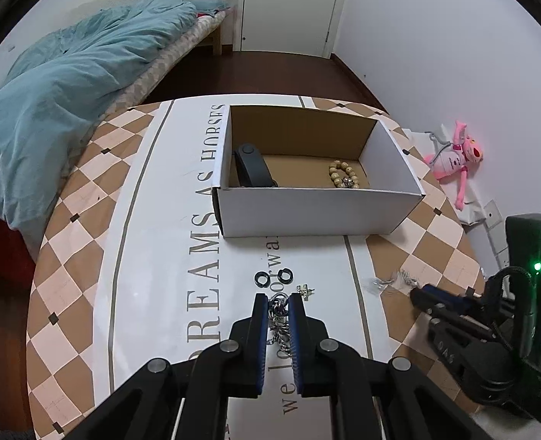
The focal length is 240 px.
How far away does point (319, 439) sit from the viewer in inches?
4.73

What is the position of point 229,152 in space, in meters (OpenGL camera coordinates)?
(-0.041, 0.067, -0.224)

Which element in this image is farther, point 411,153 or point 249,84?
point 249,84

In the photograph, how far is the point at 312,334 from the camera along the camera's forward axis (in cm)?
8.6

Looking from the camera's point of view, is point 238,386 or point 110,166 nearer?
point 238,386

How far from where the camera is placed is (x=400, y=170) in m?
0.209

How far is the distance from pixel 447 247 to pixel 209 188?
0.294 metres

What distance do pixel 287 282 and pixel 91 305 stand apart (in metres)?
0.186

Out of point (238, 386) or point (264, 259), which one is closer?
point (238, 386)

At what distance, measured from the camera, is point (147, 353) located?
0.148 metres

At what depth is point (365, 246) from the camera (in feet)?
0.734

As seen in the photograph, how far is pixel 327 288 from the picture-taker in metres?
0.196

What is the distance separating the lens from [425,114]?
84.4 cm

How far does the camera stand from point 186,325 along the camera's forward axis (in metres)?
0.167

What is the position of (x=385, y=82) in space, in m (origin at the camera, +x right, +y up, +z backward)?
(0.688, 0.855, -1.135)

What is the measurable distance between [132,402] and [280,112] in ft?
0.849

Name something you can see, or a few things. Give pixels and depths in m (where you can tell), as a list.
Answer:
- dark band (253, 165)
- thick silver chain (279, 325)
- beaded bracelet (343, 173)
- blue duvet (44, 104)
- small gold earring (305, 290)
- open white cardboard box (320, 211): 0.190 m

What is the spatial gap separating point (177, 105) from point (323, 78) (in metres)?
1.580
